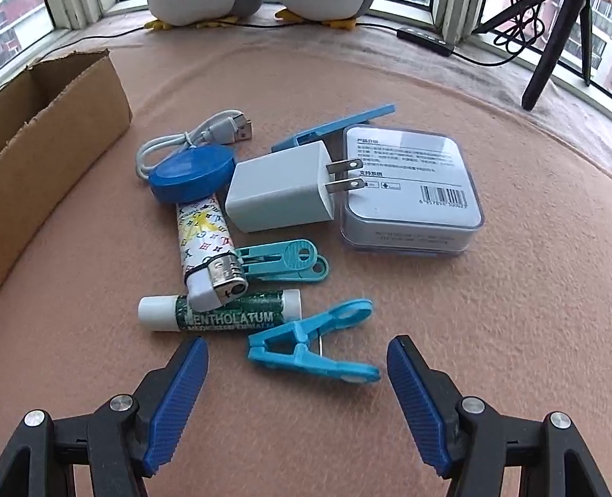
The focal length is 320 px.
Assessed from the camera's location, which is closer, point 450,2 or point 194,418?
point 194,418

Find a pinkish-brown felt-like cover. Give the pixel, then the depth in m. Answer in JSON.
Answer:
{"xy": [529, 310], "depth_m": 0.139}

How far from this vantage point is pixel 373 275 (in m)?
0.151

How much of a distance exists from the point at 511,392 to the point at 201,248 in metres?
0.155

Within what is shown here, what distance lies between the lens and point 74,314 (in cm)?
13.6

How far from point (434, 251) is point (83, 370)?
7.26 inches

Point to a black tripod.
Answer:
[555,33]

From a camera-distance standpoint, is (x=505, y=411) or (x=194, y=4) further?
(x=194, y=4)

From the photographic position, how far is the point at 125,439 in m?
0.058

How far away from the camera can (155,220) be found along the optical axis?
167 millimetres

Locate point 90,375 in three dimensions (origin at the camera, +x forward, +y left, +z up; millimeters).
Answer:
(120, 103, -60)

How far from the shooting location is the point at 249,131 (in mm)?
198

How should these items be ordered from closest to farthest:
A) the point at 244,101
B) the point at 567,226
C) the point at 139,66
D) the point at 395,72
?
1. the point at 567,226
2. the point at 244,101
3. the point at 395,72
4. the point at 139,66

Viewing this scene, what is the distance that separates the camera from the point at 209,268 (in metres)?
0.119

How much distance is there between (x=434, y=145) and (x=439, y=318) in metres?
0.095

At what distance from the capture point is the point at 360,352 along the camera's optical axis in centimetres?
13.1

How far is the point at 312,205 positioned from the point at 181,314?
0.237 ft

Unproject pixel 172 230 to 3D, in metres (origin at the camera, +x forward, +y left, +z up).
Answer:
(0.163, 0.072, 0.010)

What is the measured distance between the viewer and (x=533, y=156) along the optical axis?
205 mm
